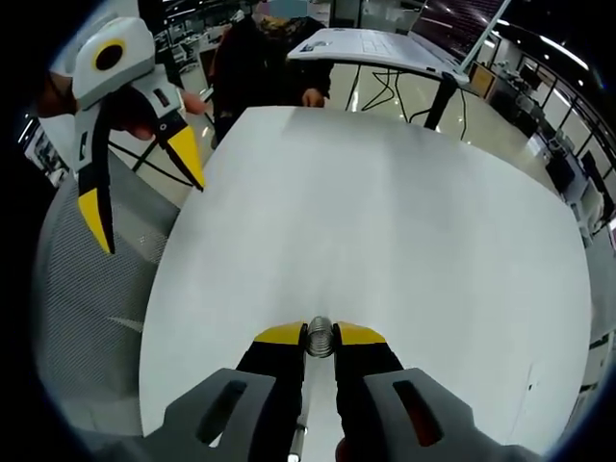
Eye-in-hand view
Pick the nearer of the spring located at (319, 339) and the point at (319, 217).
The spring located at (319, 339) is nearer.
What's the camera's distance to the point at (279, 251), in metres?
I'd estimate 0.216 m.
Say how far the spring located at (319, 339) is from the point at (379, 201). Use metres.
Looks like 0.192 m.
